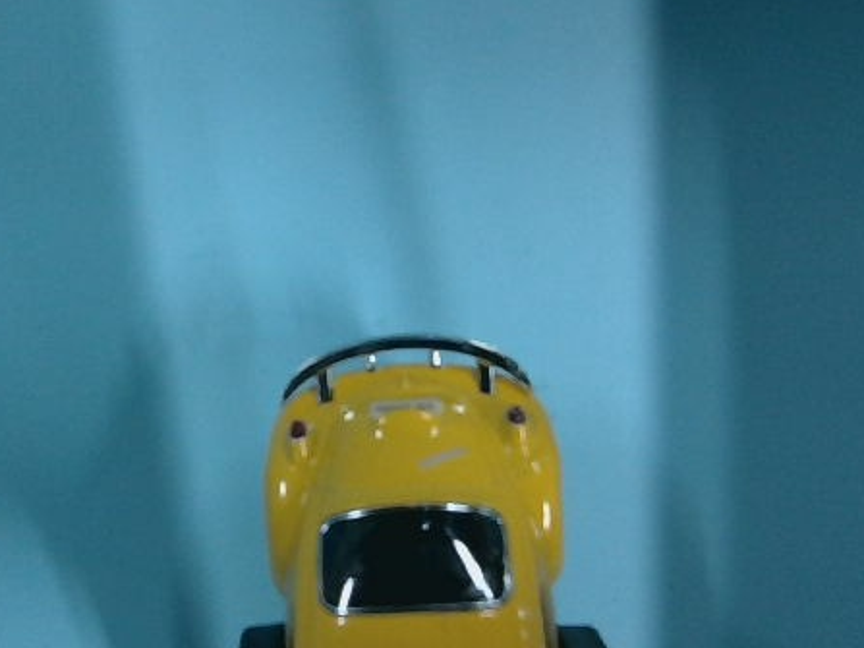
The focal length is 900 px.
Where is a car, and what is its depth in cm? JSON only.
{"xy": [414, 474], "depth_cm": 13.1}
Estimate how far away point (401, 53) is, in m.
0.168
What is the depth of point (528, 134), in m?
0.173
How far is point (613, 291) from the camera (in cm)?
18.2
